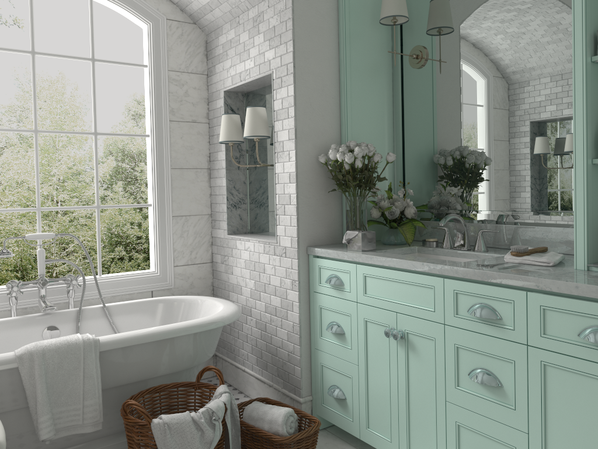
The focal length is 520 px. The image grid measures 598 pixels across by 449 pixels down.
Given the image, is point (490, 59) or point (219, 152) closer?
point (490, 59)

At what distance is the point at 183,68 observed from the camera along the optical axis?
4013 millimetres

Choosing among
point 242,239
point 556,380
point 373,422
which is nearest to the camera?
point 556,380

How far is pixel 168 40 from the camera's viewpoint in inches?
155

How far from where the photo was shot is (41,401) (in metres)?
2.36

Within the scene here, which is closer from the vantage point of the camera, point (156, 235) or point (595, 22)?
point (595, 22)

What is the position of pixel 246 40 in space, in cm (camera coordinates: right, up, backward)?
(-36, 113, -361)

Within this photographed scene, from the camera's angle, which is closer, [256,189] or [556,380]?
[556,380]

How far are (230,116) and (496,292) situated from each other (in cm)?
226

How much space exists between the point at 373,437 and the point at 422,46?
2351 millimetres

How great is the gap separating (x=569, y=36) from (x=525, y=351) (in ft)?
5.14

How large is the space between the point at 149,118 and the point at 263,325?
5.76 feet

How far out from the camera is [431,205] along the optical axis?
10.9 feet

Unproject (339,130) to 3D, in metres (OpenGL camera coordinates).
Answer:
(0.26, 0.47, -3.35)

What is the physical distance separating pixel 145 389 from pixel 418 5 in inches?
113

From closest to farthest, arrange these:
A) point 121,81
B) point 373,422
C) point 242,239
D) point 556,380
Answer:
point 556,380
point 373,422
point 242,239
point 121,81

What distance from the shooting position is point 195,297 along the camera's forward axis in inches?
143

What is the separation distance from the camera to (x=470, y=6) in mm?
3026

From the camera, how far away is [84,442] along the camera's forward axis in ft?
9.11

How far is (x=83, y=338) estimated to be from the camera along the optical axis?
2562 mm

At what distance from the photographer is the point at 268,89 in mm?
3730

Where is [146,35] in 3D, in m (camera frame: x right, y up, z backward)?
(-1.14, 1.25, -3.87)

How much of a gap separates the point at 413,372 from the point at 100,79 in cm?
770
